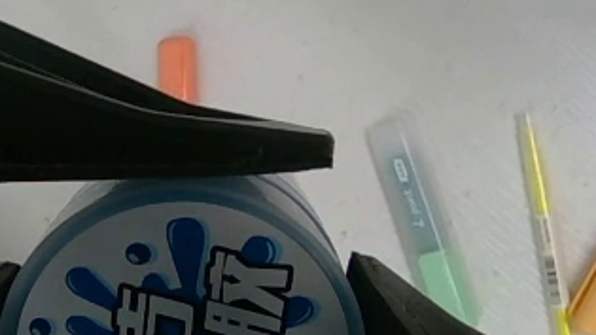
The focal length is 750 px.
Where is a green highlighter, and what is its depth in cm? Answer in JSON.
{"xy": [434, 264], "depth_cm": 39.2}
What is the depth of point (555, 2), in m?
0.383
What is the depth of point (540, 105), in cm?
38.5
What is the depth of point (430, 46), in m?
0.407
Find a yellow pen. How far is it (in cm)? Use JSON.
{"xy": [532, 156], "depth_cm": 38.4}
